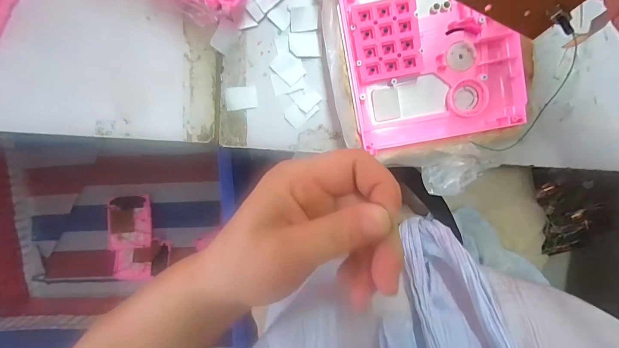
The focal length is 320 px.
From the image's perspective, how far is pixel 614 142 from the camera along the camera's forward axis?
0.919 feet

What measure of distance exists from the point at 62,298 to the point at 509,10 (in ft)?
4.633

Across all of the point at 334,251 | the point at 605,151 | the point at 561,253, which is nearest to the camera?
the point at 334,251

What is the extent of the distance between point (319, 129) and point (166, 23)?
16.6 cm

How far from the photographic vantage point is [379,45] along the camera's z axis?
0.838 feet

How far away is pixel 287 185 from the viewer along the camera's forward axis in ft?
0.547

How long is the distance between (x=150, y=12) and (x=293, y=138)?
0.168 meters

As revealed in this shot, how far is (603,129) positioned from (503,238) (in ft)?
0.480

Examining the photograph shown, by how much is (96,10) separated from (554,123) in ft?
1.450

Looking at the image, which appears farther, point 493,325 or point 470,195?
point 470,195

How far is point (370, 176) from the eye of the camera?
0.160 metres

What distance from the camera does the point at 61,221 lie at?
105.6 cm

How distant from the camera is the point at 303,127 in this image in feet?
0.996

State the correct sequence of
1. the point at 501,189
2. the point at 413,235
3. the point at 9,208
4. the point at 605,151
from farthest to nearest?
1. the point at 9,208
2. the point at 501,189
3. the point at 605,151
4. the point at 413,235

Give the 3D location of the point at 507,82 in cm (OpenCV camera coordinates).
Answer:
(16.3, -7.5, 25.4)

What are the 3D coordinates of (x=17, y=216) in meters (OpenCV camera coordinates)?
(-0.906, 0.132, 1.038)

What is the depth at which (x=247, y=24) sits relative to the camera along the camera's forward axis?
0.295 metres

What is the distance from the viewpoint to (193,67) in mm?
295

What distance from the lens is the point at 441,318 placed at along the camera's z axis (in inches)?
7.72

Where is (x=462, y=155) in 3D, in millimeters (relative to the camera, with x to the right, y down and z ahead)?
(130, -15, 265)

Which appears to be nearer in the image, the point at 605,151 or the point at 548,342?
the point at 548,342

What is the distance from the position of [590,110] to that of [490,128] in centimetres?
11.4

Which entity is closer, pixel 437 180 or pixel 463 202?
pixel 437 180
